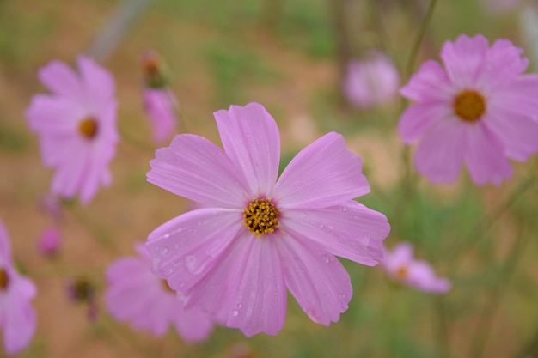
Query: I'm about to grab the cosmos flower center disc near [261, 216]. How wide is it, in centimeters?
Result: 1.2 centimetres.
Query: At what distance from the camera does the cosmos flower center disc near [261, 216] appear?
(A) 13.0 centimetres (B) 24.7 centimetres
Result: (B)
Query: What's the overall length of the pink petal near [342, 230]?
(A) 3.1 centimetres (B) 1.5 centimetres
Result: (A)
